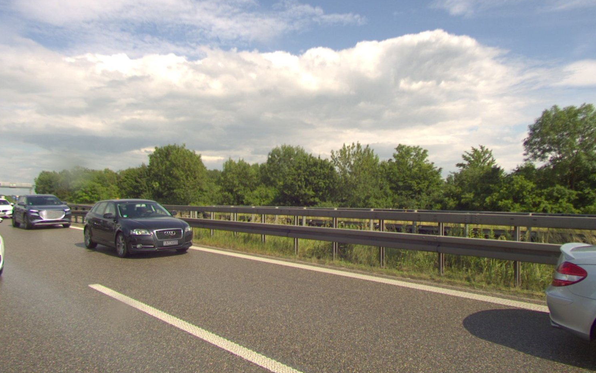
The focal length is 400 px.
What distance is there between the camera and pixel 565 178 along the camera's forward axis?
3039cm

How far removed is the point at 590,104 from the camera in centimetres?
2853

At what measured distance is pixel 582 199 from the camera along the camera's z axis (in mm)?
28436

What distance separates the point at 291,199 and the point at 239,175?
40.3 ft

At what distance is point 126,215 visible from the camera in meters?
12.5

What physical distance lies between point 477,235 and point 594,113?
27.3 m

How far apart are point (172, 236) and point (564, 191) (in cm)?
2795

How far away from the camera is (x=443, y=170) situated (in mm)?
38322

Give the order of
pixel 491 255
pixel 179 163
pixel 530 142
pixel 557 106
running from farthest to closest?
pixel 179 163, pixel 530 142, pixel 557 106, pixel 491 255

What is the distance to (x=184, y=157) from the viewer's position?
66847 millimetres

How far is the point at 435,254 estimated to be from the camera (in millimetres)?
8821

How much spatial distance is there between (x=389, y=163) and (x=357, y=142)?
937 cm

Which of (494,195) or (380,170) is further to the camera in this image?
(380,170)

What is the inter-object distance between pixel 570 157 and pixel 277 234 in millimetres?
26360

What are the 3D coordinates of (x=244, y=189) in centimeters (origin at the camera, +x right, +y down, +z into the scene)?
(-746, 36, 5575)

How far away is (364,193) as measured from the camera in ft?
135

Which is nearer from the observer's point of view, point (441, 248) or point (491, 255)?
point (491, 255)

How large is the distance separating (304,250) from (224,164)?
1803 inches

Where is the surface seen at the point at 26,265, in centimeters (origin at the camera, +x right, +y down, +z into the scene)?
(-596, 168, 868)

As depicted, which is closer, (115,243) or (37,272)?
(37,272)

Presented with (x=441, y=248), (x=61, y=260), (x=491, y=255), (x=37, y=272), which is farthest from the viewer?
(x=61, y=260)

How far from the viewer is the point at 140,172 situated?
74.0 meters

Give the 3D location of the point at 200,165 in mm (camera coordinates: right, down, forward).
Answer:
(-16912, -3529, 68796)
